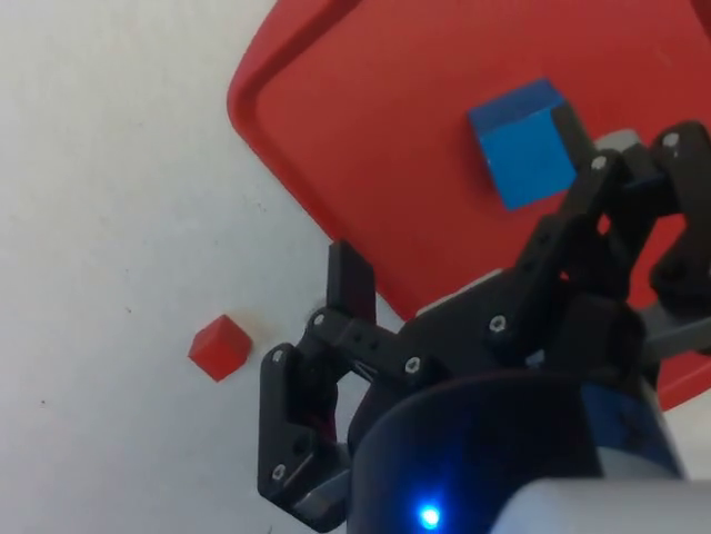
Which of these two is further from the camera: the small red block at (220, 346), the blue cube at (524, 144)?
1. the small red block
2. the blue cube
1
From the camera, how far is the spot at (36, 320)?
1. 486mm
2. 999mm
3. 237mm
1
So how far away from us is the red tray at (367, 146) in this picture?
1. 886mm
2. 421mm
2
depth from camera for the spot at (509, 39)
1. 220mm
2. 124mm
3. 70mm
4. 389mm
4
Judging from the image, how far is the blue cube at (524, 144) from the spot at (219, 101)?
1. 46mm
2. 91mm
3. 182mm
3
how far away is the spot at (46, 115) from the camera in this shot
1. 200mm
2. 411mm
2
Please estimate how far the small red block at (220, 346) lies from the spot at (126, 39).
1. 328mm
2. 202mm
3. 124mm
2
